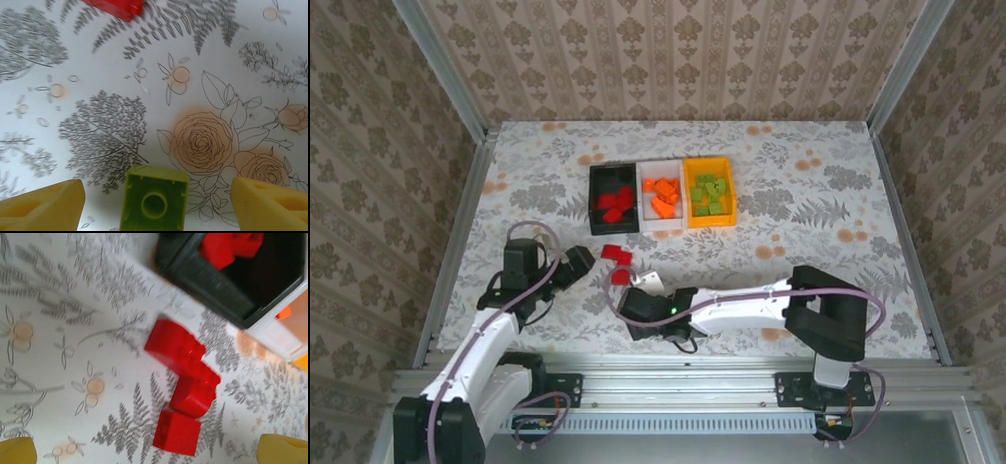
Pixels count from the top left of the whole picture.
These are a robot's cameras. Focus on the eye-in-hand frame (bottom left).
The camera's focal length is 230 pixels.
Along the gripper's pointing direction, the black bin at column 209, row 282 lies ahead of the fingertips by 12 centimetres.
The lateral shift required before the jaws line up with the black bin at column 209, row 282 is 5 centimetres to the right.
